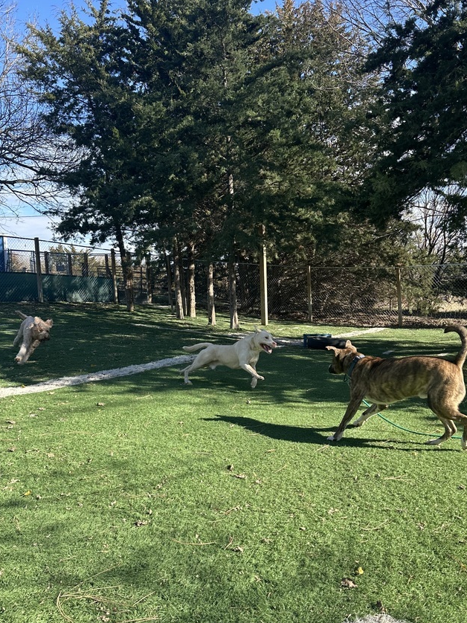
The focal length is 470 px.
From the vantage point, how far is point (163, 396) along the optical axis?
22.8 feet

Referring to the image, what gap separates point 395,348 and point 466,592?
1046 centimetres

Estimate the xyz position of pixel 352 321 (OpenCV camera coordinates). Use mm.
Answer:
(5120, 440, 20347)

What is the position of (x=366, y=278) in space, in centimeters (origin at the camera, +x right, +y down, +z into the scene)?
(593, -146, 2099)

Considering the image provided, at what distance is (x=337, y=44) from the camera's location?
2135 cm

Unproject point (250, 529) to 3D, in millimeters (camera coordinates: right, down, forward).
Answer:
(117, 1463, 3131)

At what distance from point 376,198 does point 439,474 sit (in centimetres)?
671

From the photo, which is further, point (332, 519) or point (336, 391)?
point (336, 391)

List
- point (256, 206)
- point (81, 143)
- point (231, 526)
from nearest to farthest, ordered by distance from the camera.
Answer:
point (231, 526) → point (256, 206) → point (81, 143)

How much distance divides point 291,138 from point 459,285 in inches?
378

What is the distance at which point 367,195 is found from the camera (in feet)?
32.4

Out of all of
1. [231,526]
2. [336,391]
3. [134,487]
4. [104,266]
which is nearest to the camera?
[231,526]

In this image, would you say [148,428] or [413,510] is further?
[148,428]

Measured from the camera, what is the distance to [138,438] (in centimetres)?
500

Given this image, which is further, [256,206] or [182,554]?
[256,206]

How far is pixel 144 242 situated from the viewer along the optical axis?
1568 cm

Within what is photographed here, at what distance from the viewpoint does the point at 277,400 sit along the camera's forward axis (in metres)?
6.91

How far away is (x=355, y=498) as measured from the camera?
3.59m

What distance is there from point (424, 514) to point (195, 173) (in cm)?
1237

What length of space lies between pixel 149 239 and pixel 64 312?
5159 millimetres

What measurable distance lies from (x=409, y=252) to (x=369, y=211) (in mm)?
12421

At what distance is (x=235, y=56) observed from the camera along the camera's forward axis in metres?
15.4

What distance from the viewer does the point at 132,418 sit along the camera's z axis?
5.75 meters
